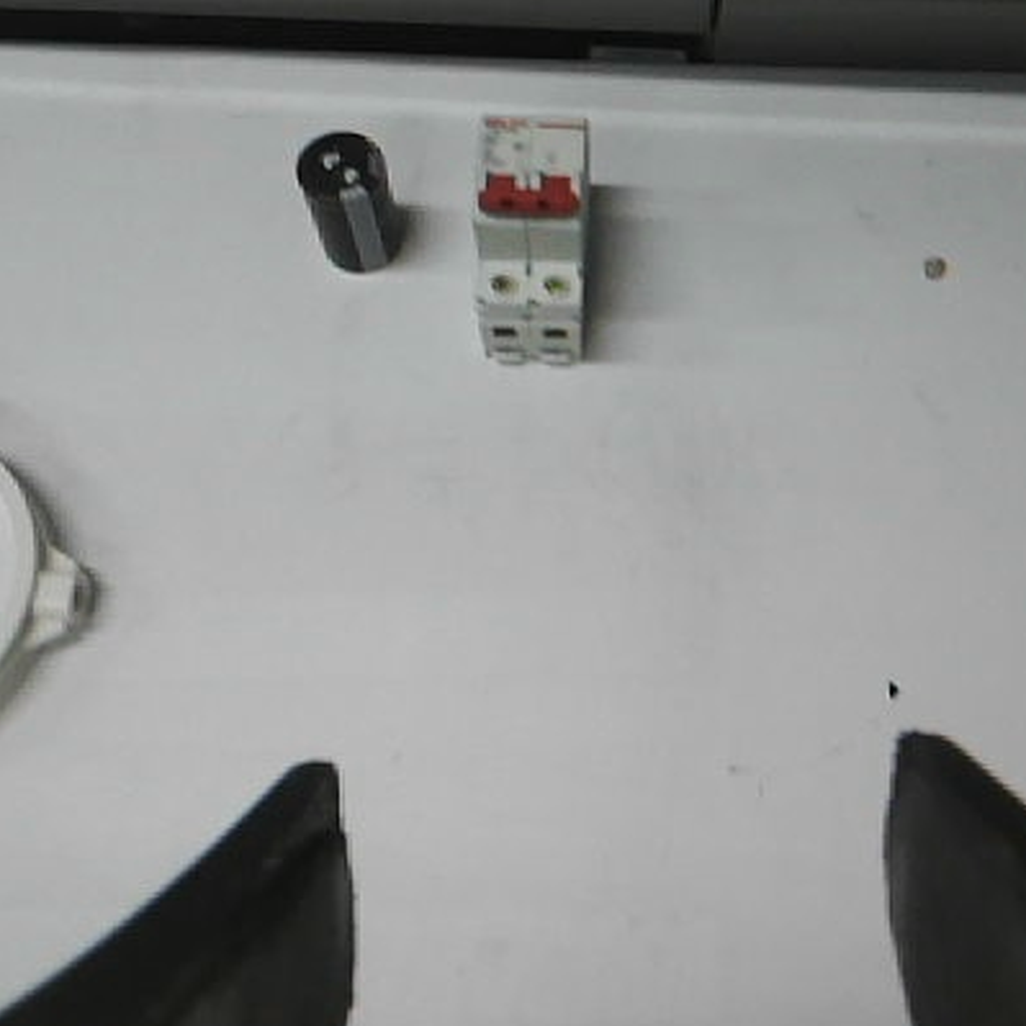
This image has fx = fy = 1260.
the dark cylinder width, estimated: 2.8 centimetres
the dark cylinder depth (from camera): 43.0 centimetres
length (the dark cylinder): 4.9 centimetres
